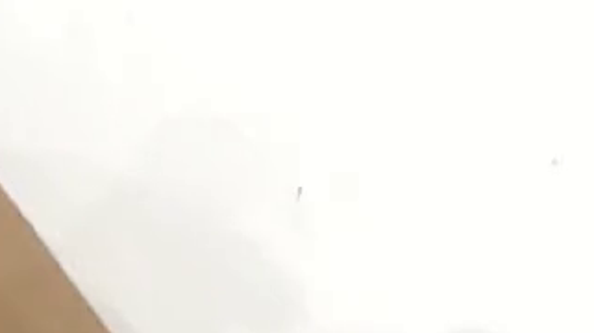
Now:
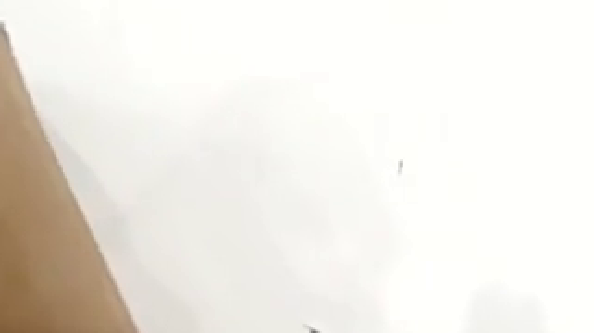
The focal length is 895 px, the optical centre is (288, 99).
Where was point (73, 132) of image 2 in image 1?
[3, 181]
